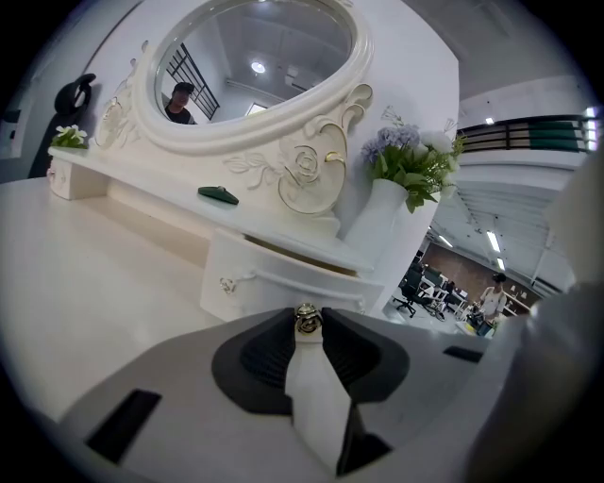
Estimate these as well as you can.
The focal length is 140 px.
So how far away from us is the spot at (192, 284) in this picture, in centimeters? 13.6 cm from the camera.
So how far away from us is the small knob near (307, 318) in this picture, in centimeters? 10.2 cm from the camera.
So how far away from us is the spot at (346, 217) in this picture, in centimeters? 31.0 cm from the camera.
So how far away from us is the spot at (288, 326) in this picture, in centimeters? 9.0 cm from the camera.
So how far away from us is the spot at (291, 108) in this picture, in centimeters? 19.1 cm from the camera.
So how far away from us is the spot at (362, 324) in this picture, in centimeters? 7.4 cm from the camera.
